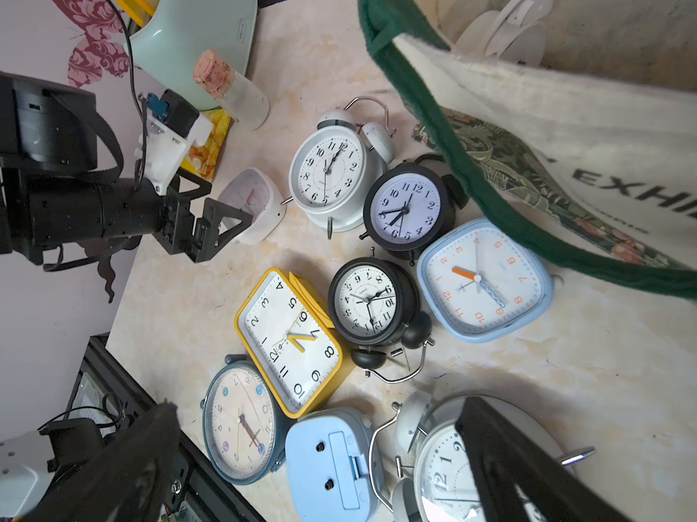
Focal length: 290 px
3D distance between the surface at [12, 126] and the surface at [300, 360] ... 310mm
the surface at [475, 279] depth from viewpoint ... 275mm
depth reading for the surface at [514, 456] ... 78mm
